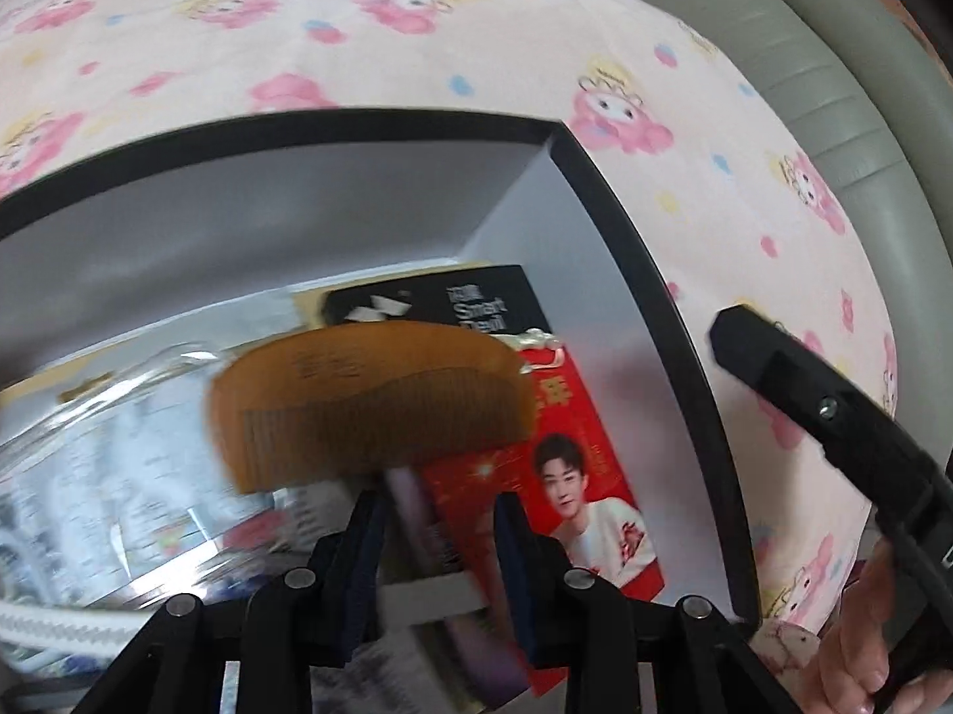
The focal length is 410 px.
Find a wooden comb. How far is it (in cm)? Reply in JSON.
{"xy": [365, 397], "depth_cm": 12.7}
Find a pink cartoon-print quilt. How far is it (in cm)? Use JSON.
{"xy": [672, 124], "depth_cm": 21.6}
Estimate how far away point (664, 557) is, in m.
0.160
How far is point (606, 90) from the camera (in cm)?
21.5
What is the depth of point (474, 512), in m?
0.140
